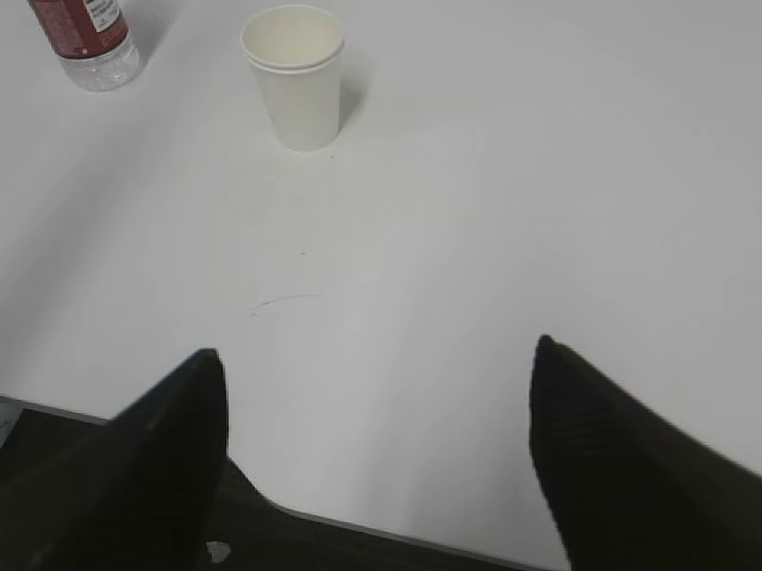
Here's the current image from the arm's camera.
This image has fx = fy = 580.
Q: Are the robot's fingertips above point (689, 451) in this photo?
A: yes
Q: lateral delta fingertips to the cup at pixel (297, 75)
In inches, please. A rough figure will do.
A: 2 inches to the left
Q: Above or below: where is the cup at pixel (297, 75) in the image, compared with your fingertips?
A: above
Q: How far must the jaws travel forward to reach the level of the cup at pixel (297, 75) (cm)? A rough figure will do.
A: 32 centimeters
